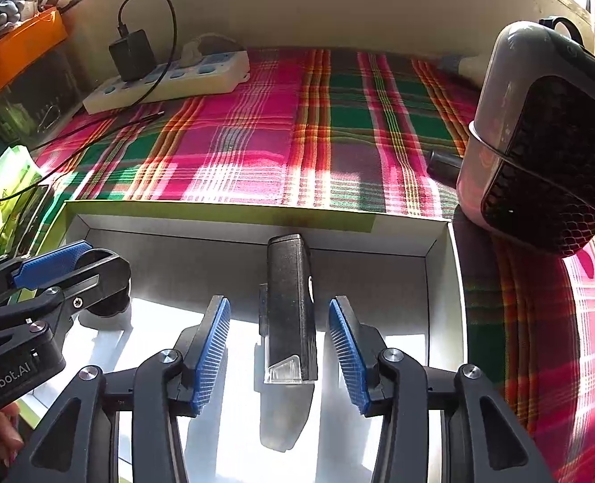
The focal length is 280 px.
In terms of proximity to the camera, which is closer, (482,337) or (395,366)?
(395,366)

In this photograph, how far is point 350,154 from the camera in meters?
0.193

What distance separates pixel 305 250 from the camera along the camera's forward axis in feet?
0.411

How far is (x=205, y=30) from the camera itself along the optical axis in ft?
1.005

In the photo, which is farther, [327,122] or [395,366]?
[327,122]

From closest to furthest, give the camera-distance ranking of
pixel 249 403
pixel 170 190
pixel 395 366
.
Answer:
pixel 395 366 < pixel 249 403 < pixel 170 190

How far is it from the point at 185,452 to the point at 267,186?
0.168m

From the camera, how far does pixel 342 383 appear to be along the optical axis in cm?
11.5

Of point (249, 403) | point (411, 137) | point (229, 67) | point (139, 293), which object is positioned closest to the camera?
point (249, 403)

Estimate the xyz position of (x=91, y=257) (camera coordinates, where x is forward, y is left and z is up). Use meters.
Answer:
(0.129, 0.122, -0.010)

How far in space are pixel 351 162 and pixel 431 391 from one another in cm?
15.9

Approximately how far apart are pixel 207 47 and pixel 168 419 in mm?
387

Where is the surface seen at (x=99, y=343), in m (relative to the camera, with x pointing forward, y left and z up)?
(0.125, 0.118, -0.063)

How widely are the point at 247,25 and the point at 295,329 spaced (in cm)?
40.5

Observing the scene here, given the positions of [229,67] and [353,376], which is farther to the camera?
[229,67]

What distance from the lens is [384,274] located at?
0.141 meters

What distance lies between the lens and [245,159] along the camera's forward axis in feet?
0.643

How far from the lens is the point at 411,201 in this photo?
16.9cm

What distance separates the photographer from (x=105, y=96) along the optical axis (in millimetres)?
273

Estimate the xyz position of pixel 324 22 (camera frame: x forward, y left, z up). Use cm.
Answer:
(28.9, -4.4, 30.3)

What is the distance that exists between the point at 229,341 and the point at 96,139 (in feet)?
0.959

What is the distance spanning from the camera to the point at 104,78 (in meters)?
0.359

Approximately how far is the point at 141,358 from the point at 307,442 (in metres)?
0.096
